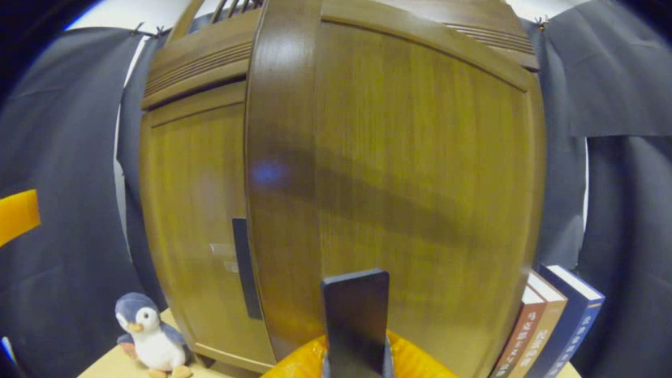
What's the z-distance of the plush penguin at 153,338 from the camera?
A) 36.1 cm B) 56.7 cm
A
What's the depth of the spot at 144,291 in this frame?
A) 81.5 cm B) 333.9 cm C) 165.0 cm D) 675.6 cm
A
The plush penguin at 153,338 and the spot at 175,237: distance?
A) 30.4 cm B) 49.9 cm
A
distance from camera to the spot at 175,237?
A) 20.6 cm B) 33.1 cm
B
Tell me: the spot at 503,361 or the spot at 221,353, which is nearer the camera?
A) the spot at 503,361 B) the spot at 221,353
A
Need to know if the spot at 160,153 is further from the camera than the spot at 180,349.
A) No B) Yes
A
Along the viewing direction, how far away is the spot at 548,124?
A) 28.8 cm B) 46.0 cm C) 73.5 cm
C
